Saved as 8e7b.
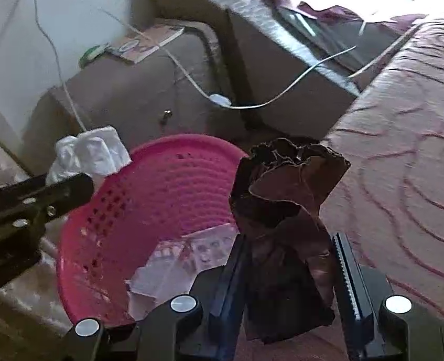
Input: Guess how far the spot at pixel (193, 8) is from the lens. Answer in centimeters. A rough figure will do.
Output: 88
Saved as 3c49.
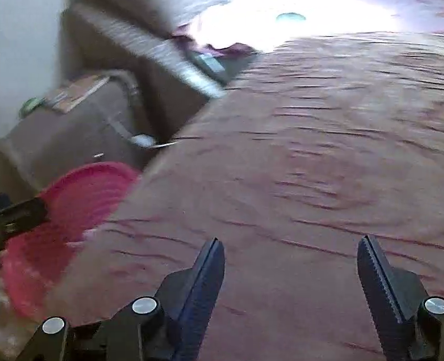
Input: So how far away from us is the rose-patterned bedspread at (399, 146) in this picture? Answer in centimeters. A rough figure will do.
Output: 20
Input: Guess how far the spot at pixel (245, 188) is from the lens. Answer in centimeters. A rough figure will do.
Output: 21
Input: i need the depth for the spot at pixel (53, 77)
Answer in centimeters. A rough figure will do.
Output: 107
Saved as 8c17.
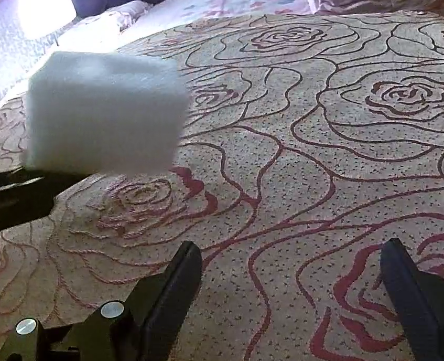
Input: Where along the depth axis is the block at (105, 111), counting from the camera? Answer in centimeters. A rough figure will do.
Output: 13
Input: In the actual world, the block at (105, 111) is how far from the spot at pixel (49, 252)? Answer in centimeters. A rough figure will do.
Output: 10
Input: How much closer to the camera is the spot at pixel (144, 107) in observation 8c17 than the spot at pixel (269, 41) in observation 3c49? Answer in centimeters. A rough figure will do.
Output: 64
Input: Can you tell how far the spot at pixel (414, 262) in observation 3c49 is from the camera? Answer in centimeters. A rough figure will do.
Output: 14
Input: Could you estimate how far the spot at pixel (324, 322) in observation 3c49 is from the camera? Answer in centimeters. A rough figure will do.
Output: 14
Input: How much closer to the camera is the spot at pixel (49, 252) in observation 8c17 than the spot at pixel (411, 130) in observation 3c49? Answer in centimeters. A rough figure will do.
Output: 3
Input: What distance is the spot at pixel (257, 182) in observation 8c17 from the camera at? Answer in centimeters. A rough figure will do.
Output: 16
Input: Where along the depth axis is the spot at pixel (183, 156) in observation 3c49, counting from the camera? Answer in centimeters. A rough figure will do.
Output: 25
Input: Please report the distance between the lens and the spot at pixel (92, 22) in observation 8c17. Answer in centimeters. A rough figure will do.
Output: 116
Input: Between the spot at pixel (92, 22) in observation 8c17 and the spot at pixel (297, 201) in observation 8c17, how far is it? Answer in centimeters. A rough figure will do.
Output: 135
